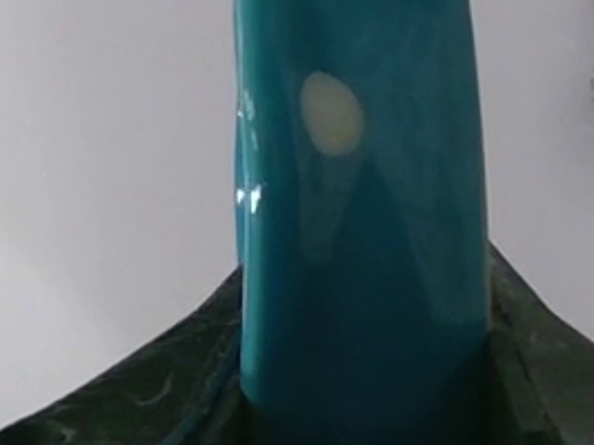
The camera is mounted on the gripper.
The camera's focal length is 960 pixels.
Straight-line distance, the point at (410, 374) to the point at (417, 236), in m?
Roughly 0.013 m.
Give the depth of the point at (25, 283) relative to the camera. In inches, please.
The camera is 30.7 in from the point at (25, 283).
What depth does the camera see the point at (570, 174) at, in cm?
Approximately 71.6 cm.
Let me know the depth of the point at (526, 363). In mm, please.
Approximately 89 mm.
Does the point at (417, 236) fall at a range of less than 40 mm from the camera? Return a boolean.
false
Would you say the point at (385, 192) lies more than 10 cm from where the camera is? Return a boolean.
false
